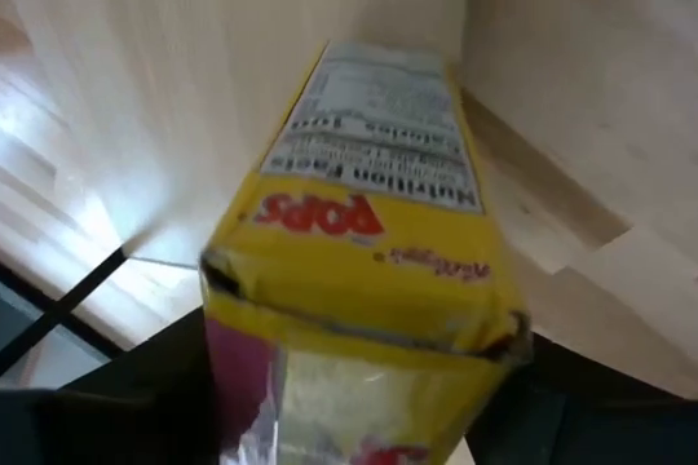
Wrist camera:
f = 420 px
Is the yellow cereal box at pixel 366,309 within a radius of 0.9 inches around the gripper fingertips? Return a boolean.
false

